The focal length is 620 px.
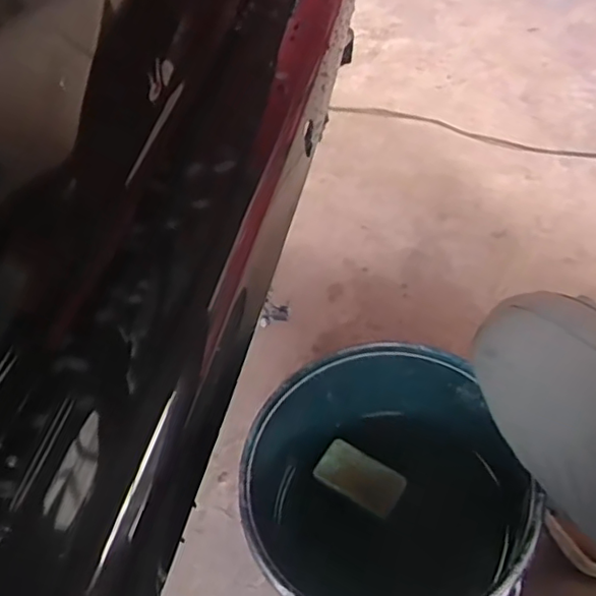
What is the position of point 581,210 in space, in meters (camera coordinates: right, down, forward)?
(0.588, -0.183, 1.292)

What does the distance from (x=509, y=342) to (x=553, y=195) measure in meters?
0.884

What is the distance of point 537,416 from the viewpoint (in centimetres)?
56.2

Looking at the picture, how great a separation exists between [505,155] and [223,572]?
1056 millimetres

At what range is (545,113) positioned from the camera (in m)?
1.491

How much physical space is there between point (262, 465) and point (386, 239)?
26.35 inches

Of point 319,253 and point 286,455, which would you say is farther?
point 319,253

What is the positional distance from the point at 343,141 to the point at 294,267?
1.528 ft

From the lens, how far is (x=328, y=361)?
735mm

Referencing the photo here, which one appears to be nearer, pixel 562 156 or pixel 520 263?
pixel 520 263

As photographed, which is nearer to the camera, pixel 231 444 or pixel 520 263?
pixel 231 444

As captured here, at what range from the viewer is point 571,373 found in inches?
21.40

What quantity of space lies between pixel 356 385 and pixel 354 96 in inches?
43.81

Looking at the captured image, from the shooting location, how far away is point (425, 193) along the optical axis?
1.380 m

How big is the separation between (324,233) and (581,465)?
859 millimetres

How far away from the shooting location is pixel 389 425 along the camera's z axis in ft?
2.615

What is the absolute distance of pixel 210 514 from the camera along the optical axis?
95.4cm

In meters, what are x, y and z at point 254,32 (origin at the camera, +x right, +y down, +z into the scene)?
(-0.035, -0.215, 0.503)

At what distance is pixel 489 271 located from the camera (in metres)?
1.209

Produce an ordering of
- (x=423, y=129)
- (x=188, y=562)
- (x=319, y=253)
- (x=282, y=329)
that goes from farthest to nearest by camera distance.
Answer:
(x=423, y=129), (x=319, y=253), (x=282, y=329), (x=188, y=562)

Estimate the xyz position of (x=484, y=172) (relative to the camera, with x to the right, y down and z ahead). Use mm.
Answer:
(417, -280, 1389)

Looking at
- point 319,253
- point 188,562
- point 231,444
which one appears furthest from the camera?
point 319,253

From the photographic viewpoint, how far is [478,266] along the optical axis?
48.11 inches
